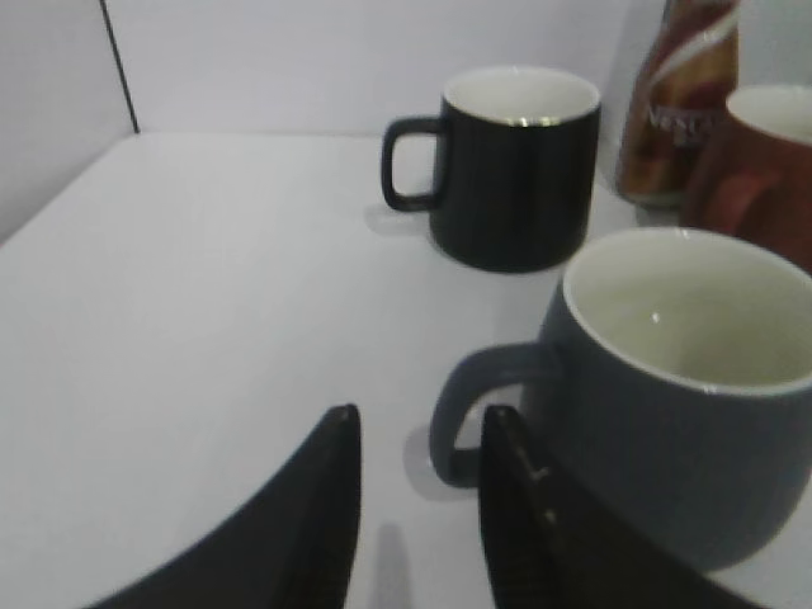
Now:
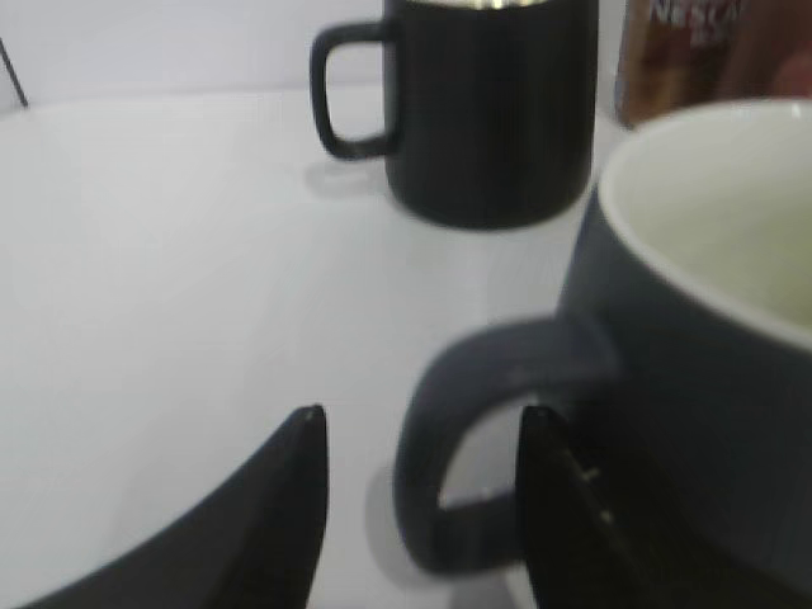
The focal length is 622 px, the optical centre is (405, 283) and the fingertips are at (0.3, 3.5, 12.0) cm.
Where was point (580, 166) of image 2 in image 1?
[577, 234]
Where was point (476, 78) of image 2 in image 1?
[504, 168]
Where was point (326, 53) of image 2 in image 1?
[395, 138]
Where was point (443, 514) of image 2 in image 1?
[457, 451]
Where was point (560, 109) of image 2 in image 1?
[562, 193]
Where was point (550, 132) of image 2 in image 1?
[554, 208]
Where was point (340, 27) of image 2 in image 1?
[408, 120]
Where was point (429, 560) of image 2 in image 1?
[449, 480]
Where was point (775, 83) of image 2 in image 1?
[718, 192]
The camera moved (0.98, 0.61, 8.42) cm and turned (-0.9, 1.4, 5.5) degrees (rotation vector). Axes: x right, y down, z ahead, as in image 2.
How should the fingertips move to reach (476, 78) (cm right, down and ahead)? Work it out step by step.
In image 1: (504, 168)
Lens distortion: small
Without the rotation = (504, 168) rotated by (0.9, -1.4, -5.5) degrees = (477, 150)
Disparity in y = 150 − 78 = 72 px
Pixels from centre = 150 − 283 = -133 px
Depth = (focal length × move down − pixels from centre × move ahead) ÷ disparity = (622 × 0.61 − (-133) × 8.42) ÷ 72 = (379.42 − (-1119.86)) ÷ 72 = 1499.28 ÷ 72 = 20.8 cm
Right of the camera = (x − centre x) × depth ÷ focal length = (476 − 405) × 20.8 ÷ 622 = 2.4 cm
Down from the camera = (y − centre y) × depth ÷ focal length = (78 − 283) × 20.8 ÷ 622 = -6.9 cm
From the fingertips = (right, down, depth) − fingertips = (2.4, -6.9, 20.8) − (0.3, 3.5, 12.0) = (2.1, -10.4, 8.8) cm
Would closing now pinch that exact spot? no
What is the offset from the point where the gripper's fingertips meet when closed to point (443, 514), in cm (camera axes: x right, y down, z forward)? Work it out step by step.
In image 1: (457, 451)
Lens distortion: small
Without the rotation = (457, 451) rotated by (0.9, -1.4, -5.5) degrees = (457, 435)
Disparity in y = 435 − 514 = -79 px
Pixels from centre = 435 − 283 = 152 px
Depth = (focal length × move down − pixels from centre × move ahead) ÷ disparity = (622 × 0.61 − 152 × 8.42) ÷ (-79) = (379.42 − 1279.84) ÷ (-79) = -900.42 ÷ (-79) = 11.4 cm
Right of the camera = (x − centre x) × depth ÷ focal length = (443 − 405) × 11.4 ÷ 622 = 0.7 cm
Down from the camera = (y − centre y) × depth ÷ focal length = (514 − 283) × 11.4 ÷ 622 = 4.2 cm
From the fingertips = (right, down, depth) − fingertips = (0.7, 4.2, 11.4) − (0.3, 3.5, 12.0) = (0.4, 0.7, -0.6) cm
Would closing now pinch that exact spot? yes
